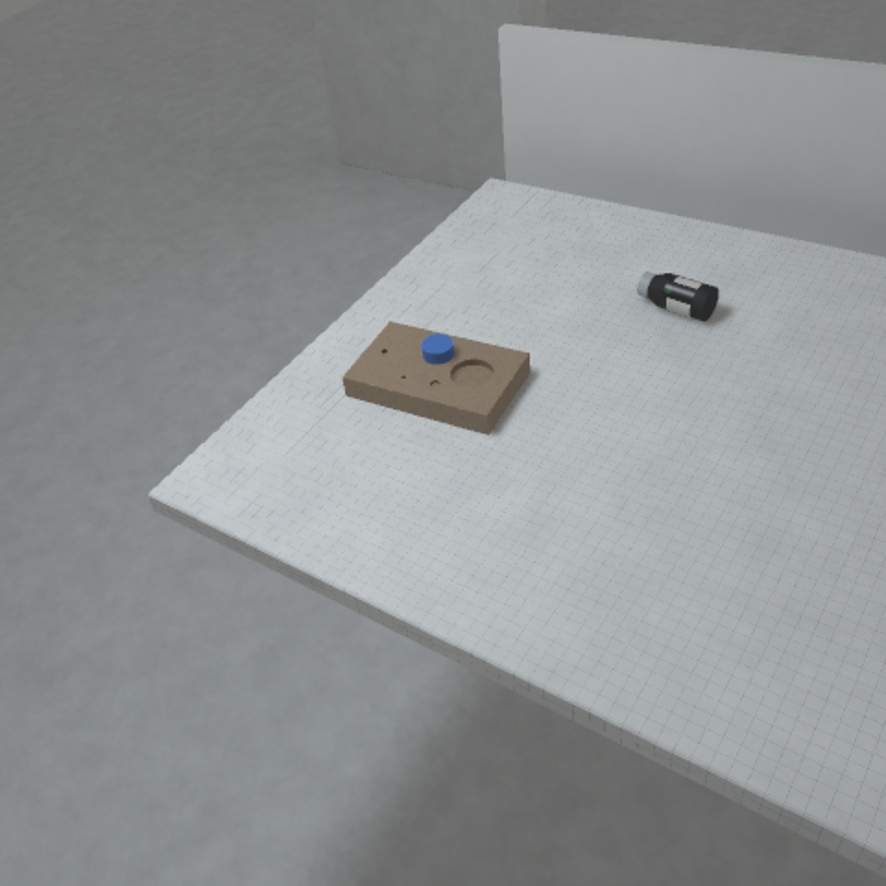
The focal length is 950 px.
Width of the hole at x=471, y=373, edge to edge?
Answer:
Approximately 4.9cm.
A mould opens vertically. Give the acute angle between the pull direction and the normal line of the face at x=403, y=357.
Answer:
Approximately 0 deg.
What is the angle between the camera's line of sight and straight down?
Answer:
Approximately 47 deg.
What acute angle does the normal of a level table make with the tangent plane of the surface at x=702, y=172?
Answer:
Approximately 0 deg.
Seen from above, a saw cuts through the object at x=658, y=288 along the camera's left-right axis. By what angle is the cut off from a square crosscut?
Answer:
Approximately 47 deg.
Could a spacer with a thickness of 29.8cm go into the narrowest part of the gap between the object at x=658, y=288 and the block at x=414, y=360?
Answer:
No.
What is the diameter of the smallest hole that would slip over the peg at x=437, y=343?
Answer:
Approximately 3.7cm.
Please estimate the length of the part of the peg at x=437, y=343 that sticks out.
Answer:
Approximately 1.6cm.
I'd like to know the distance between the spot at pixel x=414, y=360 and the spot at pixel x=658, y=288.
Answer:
Approximately 30.5cm.
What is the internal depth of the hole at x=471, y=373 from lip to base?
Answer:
Approximately 0.9cm.
